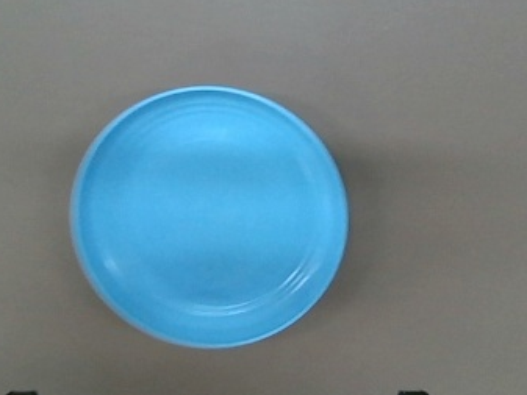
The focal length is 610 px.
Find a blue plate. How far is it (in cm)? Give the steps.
Location: (210, 203)
Opposite edges: (114, 122), (304, 312)
Size in the image = √((304 - 114)² + (312 - 122)²) = 269 px
Physical size ≈ 19.6 cm
Distance from the camera = focal length × physical size / size in the image = 610 × 19.6 / 269 = 44.4 cm
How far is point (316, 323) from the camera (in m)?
0.48
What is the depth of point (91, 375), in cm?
49.1
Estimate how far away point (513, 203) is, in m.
0.46
